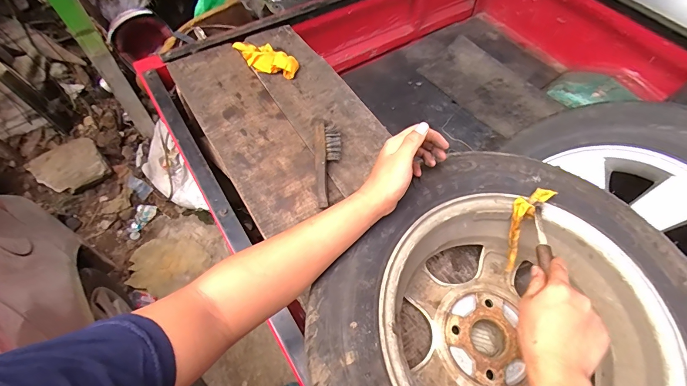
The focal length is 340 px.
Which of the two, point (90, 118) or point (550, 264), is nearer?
point (550, 264)

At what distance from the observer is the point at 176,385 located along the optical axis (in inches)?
11.28

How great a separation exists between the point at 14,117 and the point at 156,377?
170.0cm

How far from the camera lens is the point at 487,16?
4.836ft

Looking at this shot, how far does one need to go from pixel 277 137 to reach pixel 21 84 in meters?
1.371

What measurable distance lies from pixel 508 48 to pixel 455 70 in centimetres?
30.6

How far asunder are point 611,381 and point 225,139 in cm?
73.7

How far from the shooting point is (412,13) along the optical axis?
1309 millimetres

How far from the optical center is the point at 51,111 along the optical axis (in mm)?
1520

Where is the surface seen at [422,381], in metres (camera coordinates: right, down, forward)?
(0.111, 0.266, 0.475)

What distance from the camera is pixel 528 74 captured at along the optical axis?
127.2 cm

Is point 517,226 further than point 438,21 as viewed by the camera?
No

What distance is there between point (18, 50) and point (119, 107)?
0.361 meters

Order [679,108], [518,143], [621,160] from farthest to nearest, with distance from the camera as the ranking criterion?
[518,143]
[621,160]
[679,108]

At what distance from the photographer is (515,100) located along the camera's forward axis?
3.963ft

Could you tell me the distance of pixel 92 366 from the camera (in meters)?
0.235

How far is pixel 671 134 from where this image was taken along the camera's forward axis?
0.580 meters

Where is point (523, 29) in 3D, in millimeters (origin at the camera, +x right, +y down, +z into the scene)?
(754, -689, 1415)

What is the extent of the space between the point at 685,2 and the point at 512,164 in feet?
4.417

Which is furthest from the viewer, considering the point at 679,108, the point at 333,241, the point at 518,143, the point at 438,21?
the point at 438,21

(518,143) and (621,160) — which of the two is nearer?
(621,160)

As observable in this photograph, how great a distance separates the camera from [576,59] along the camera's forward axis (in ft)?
4.383

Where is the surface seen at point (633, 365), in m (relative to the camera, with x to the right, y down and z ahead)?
(0.365, 0.218, 0.424)
